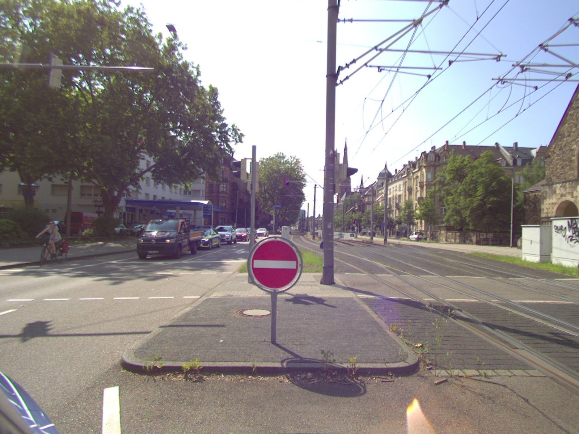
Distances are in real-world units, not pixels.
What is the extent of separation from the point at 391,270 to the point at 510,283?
3935 millimetres

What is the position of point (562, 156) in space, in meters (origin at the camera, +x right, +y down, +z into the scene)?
(31.07, -6.72, 39.77)

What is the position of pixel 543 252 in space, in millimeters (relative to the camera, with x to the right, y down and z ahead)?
(11946, 1609, 16492)

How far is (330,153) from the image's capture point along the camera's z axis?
9.15m

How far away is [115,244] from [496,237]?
144 ft

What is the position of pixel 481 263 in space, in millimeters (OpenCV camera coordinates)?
(9351, 2186, 17258)

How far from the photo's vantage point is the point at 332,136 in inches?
360

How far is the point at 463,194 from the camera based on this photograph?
1928 inches

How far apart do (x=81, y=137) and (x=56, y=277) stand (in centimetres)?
2026

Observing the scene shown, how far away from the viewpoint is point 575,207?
3656 centimetres

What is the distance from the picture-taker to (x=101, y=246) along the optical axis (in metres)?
25.8

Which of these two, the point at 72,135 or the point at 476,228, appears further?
the point at 476,228

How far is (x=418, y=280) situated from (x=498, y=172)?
4191 cm

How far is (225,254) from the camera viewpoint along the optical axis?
22173mm

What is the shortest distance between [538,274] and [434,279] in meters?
4.97

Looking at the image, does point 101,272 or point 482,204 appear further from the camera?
point 482,204

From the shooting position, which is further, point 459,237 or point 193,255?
point 459,237

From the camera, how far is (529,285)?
1005 centimetres

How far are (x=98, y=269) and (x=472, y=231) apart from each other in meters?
50.5

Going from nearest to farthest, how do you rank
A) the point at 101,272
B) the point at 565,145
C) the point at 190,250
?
the point at 101,272, the point at 190,250, the point at 565,145

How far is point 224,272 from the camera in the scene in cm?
1185

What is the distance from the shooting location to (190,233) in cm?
1940

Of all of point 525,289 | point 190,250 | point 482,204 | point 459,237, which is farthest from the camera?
point 459,237
